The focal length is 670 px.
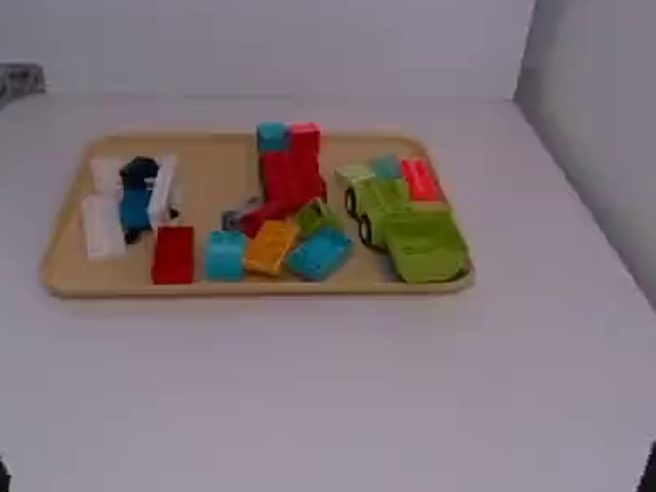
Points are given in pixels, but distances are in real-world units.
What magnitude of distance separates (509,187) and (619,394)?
11.44 inches

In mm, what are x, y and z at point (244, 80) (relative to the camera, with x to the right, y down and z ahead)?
(-109, -216, 866)

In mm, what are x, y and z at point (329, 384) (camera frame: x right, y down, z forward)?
(1, 102, 495)

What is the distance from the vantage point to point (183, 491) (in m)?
0.417

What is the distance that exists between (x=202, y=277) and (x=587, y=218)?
0.402 m

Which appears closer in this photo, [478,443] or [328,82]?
[478,443]

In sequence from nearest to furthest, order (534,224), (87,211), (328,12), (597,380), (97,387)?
(97,387) < (597,380) < (87,211) < (534,224) < (328,12)

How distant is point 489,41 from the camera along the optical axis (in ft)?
2.833

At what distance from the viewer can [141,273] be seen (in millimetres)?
572

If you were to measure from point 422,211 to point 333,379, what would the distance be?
0.613 ft

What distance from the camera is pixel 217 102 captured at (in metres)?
0.857

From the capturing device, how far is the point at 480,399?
19.39 inches

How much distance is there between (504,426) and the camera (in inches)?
18.67

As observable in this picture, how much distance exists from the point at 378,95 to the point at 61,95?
412 mm

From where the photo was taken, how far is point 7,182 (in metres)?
0.678

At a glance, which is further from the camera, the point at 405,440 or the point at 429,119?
the point at 429,119

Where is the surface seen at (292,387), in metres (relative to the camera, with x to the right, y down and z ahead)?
(-0.026, 0.104, 0.490)

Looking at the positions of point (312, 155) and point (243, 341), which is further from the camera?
point (312, 155)

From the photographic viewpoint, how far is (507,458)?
452 mm

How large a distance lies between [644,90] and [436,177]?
0.718 feet

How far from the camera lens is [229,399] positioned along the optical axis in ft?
1.565

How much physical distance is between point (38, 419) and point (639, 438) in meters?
0.421

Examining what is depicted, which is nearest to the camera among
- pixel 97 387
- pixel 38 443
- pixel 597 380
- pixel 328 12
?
pixel 38 443
